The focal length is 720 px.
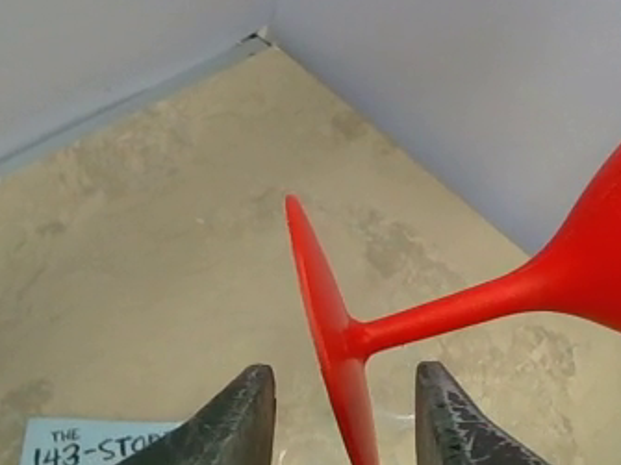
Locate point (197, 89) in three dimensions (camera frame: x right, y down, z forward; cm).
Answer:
(-12.7, -16.3, 84.9)

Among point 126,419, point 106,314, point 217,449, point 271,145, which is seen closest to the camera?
point 217,449

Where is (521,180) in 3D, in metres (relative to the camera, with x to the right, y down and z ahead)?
(0.258, -0.063, 0.858)

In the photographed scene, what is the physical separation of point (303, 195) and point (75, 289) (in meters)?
0.27

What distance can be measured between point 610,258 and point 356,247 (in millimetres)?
622

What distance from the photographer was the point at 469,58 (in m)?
0.83

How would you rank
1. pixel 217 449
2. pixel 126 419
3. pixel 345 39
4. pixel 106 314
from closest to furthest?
1. pixel 217 449
2. pixel 126 419
3. pixel 106 314
4. pixel 345 39

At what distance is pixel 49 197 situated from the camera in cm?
69.5

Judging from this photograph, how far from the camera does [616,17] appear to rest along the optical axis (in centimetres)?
70.5

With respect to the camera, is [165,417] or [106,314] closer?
[165,417]

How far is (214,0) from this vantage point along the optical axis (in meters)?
0.84

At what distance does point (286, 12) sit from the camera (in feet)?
3.15

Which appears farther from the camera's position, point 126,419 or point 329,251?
point 329,251

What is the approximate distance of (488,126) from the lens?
0.85 metres

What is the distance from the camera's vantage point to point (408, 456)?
64.4cm

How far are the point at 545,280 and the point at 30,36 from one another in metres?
0.59

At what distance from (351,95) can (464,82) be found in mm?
169

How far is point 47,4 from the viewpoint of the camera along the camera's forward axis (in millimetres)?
640

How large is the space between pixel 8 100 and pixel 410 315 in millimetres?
603

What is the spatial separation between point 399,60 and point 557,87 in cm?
20.1

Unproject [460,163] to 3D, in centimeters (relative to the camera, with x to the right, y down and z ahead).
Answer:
(19.1, -8.6, 90.0)

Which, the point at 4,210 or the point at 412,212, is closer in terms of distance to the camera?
the point at 4,210

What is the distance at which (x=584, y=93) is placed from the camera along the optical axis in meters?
0.76
